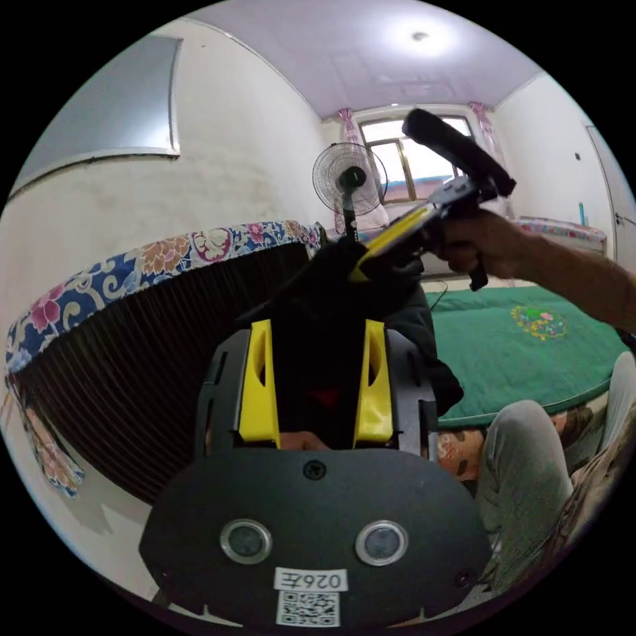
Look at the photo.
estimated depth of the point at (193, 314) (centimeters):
54.2
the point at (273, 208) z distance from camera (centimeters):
124.4
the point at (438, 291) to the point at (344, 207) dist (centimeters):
90.6
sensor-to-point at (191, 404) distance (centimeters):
50.8
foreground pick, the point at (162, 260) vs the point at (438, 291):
point at (162, 260)
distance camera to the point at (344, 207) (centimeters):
130.4
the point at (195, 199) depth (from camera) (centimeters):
68.7
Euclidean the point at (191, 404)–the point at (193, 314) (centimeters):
29.6
